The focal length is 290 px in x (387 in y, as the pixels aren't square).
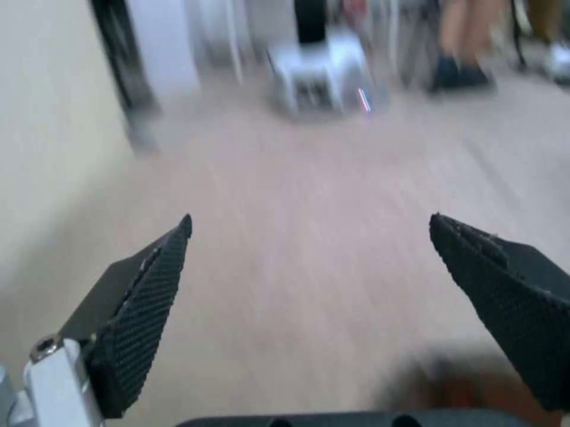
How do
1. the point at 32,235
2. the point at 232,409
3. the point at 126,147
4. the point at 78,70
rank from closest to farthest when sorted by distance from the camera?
the point at 232,409 < the point at 32,235 < the point at 78,70 < the point at 126,147

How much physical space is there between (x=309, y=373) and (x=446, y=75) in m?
1.487

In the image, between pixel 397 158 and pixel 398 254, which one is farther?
pixel 397 158

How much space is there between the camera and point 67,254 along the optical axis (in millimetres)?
1063

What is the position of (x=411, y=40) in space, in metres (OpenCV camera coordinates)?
(0.880, -0.929, 2.021)

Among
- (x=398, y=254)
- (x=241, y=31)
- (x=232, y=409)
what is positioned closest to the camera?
(x=232, y=409)

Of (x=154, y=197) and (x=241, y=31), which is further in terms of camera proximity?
(x=241, y=31)

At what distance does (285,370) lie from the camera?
2.085ft

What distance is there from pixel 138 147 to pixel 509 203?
183.7 cm

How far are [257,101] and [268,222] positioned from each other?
1.172 m

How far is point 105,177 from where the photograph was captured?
1366mm

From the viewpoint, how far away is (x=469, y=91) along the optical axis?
1.583 meters

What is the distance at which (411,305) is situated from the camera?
70.7cm

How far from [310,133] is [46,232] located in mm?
1176

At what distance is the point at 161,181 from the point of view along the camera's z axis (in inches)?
54.28

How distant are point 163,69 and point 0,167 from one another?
4.887 ft

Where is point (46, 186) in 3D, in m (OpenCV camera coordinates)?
(-0.897, -0.085, 1.073)

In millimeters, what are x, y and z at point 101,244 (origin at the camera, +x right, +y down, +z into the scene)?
(-690, 78, 1075)

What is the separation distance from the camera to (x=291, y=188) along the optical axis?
3.810ft

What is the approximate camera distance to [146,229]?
3.628 ft

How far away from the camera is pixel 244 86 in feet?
7.695

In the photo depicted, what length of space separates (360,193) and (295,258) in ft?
1.136

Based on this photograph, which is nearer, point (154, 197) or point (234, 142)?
point (154, 197)
